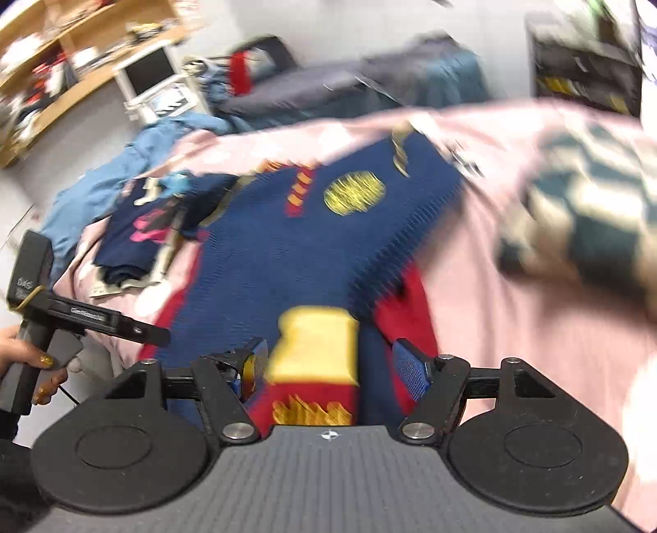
depth reading for point (195, 101):
132.0 centimeters
far object point (273, 307) vs point (163, 283):
Point (163, 283)
more remote of point (341, 58) and point (172, 89):
Point (341, 58)
depth of point (358, 514):
3.4 centimeters
d(point (273, 307), point (341, 58)):
194.3 centimeters
dist point (266, 283) to point (163, 283):
21.4 centimeters
point (358, 514) / point (172, 89) distance:
179.8 centimeters
depth reading for point (266, 283):
31.1 centimeters
